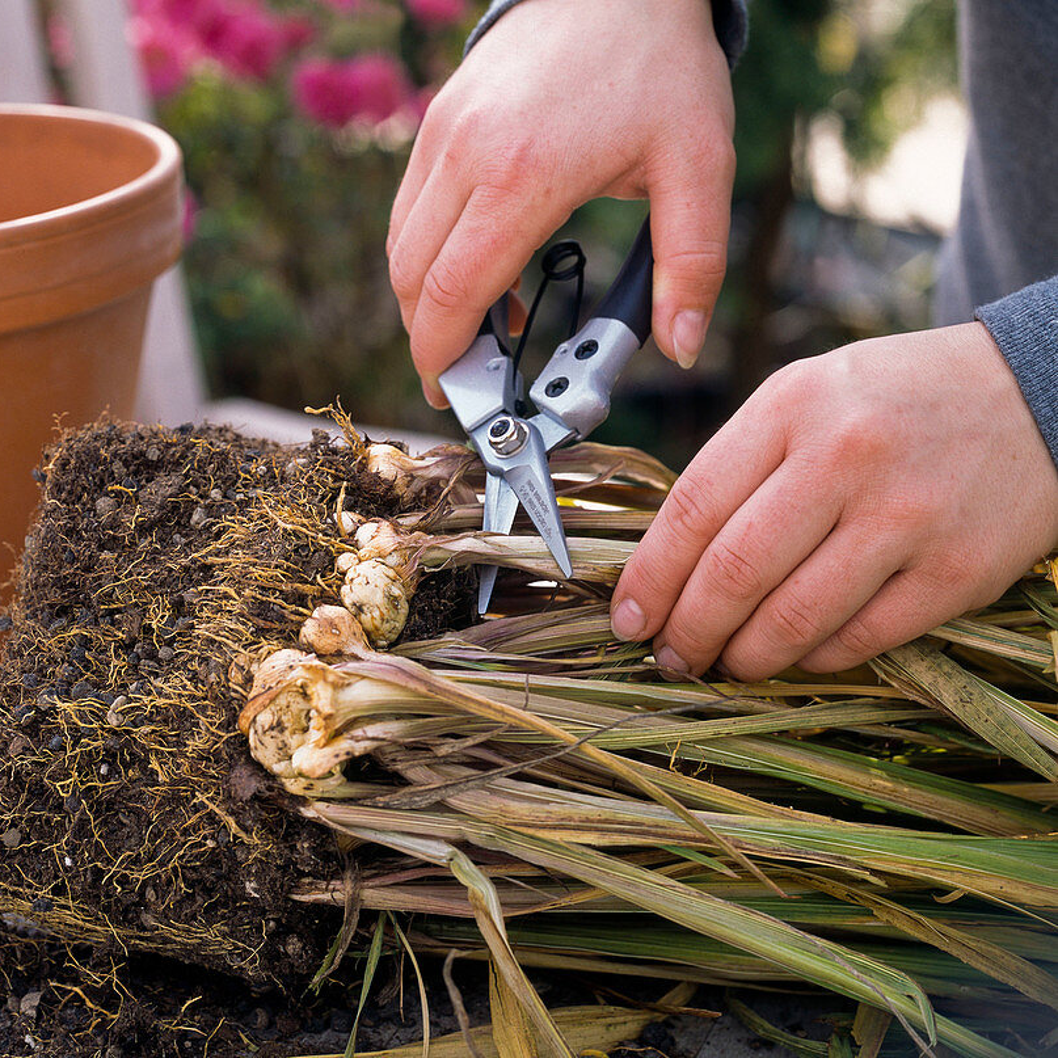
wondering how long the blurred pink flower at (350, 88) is 7.3 centimetres
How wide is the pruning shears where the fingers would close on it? 4.4 centimetres
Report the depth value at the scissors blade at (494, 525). 45.8 centimetres
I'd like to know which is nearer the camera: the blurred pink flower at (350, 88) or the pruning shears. the pruning shears
